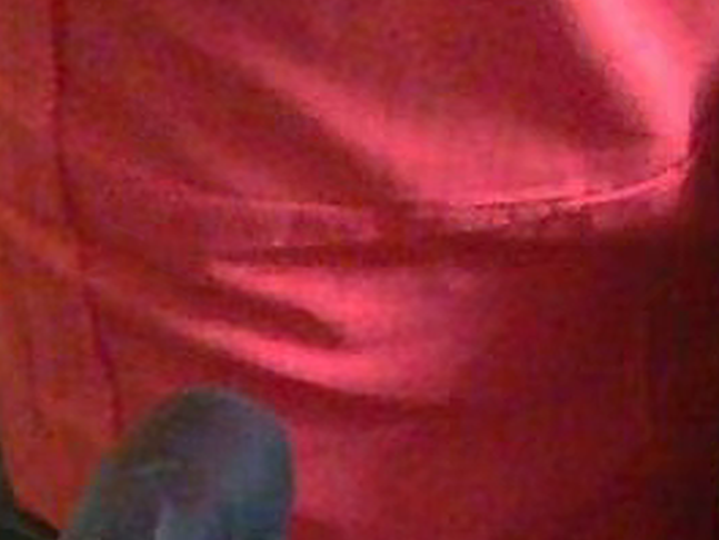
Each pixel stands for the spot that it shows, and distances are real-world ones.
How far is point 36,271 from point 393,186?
0.365 ft

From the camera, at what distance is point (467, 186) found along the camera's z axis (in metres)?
0.35

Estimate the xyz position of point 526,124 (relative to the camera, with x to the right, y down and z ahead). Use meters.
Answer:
(0.051, -0.044, 0.340)

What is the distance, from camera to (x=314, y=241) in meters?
0.34

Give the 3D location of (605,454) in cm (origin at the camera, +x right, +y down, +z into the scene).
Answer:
(11.6, 8.7, 50.9)

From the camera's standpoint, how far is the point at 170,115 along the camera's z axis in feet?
0.97

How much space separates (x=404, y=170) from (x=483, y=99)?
0.03 m

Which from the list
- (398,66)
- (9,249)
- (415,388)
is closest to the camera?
(398,66)

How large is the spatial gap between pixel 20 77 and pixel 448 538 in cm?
28.1

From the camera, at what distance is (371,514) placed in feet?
1.47

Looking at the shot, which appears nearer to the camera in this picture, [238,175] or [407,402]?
[238,175]

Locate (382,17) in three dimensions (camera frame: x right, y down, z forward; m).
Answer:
(0.006, -0.062, 0.284)

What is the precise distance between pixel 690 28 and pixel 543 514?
0.805ft

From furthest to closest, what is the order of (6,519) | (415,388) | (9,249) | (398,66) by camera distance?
1. (6,519)
2. (415,388)
3. (9,249)
4. (398,66)

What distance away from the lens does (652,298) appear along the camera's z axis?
46.1 centimetres

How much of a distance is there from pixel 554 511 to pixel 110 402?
0.761ft

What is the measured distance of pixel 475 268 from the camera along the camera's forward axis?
0.39 meters

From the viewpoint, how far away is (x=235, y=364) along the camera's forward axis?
14.56 inches

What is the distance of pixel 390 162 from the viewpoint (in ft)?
1.07

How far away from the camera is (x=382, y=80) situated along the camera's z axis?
0.986ft

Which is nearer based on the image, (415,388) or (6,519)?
(415,388)

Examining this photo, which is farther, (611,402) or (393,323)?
(611,402)

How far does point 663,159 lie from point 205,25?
0.19m
